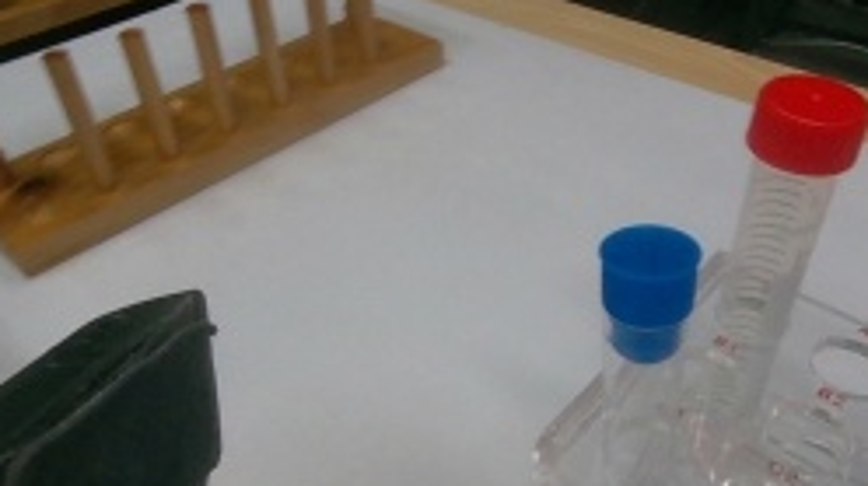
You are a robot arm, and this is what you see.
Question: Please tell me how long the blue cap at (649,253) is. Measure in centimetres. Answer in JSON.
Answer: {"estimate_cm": 2.3}

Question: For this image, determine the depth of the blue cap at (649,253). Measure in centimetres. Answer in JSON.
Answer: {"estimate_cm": 12.4}

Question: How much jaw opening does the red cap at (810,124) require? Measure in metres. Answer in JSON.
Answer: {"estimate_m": 0.019}

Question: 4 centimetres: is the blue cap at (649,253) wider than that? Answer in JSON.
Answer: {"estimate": false}

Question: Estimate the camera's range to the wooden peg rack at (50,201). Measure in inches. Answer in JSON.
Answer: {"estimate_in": 12.4}

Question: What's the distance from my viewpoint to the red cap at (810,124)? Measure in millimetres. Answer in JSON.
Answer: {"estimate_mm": 136}

